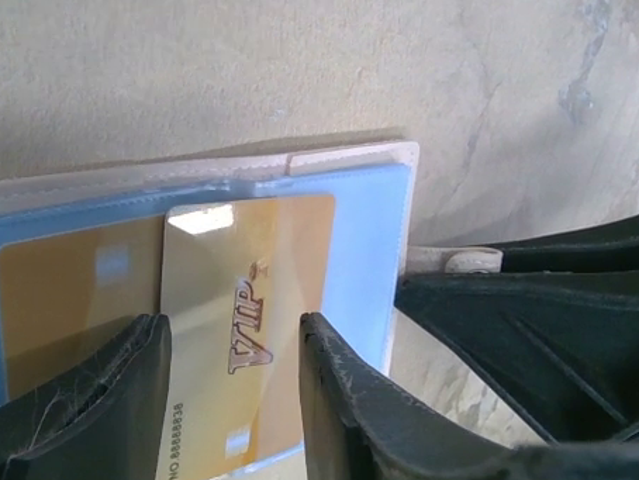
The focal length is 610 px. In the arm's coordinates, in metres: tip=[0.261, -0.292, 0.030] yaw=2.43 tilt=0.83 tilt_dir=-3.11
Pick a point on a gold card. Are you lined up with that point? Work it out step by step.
Gold card: pixel (244, 247)
Going straight down, the gripper lands at: (191, 302)
Offset right in the image: about 0.017 m
Offset up in the image: about 0.012 m
Image right, in the arm's axes = (cos(yaw), sin(yaw)) = (cos(2.43), sin(2.43)) = (-0.757, 0.653)
Image up, in the arm's axes = (-sin(yaw), cos(yaw)) = (-0.653, -0.757)
Move = offset right * image right + offset up * image up = 0.017 * (-0.757, 0.653) + 0.012 * (-0.653, -0.757) = (-0.021, 0.002) m
New position = tip + move = (0.261, -0.292) + (-0.021, 0.002) = (0.240, -0.290) m
Distance to move = sqrt((-0.021)^2 + 0.002^2) = 0.021 m
Lined up (within 0.02 m)? 0.021 >= 0.02, so no
